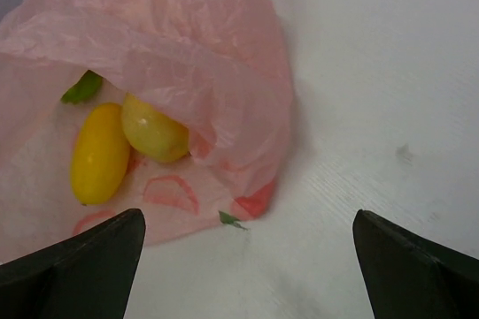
Q1. Judging by the photo, is the bag seen at [181, 32] more to the left or more to the right than the yellow fruit seen at [100, 162]?
A1. Right.

Q2. Relative to where the yellow fruit seen at [100, 162] is in the frame, is the bag seen at [181, 32] up or down?
A2. Up.

